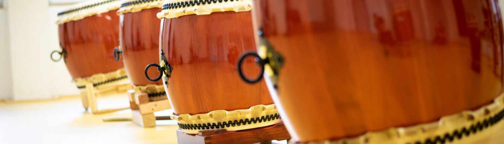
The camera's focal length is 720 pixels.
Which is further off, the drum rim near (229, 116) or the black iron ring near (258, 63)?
The drum rim
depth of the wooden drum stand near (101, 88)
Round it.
492 centimetres
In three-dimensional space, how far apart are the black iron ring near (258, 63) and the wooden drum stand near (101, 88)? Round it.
293 centimetres
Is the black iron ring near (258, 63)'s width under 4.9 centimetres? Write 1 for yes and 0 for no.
0
